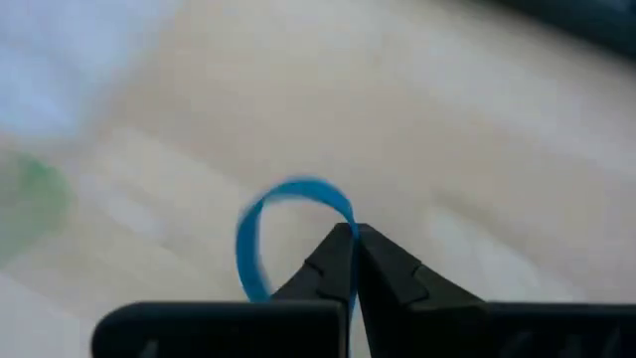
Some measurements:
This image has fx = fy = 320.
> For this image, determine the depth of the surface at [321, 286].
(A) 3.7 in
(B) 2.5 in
(B)
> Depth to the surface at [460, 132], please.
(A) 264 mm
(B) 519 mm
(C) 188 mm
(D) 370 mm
(C)
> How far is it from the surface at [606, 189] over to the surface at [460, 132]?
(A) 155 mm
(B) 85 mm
(B)
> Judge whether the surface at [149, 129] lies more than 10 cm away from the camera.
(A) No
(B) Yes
(B)
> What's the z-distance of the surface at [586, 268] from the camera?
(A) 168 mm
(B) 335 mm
(A)
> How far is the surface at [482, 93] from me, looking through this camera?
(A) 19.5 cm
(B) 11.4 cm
(A)
